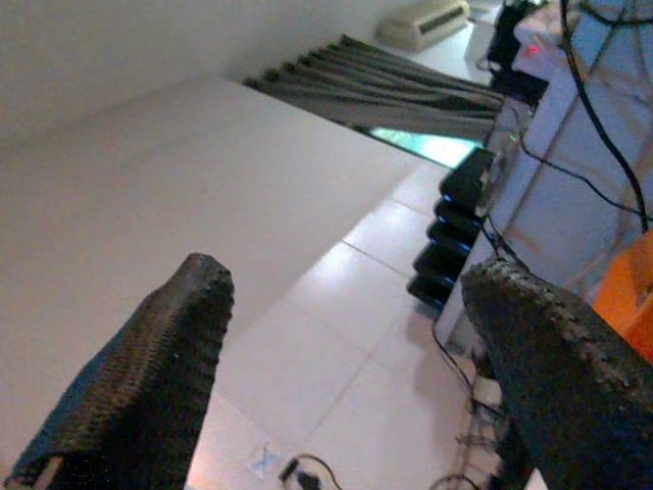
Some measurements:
Compute the depth of point 534,76 in camera coordinates.
62.0 cm
Which of these is closer to the viewer: point 448,214 or point 393,333?
point 448,214
which one closer to camera, point 544,354 or point 410,404?
point 544,354
Depth comparison between point 497,31 and point 395,354: which is farther?
point 395,354
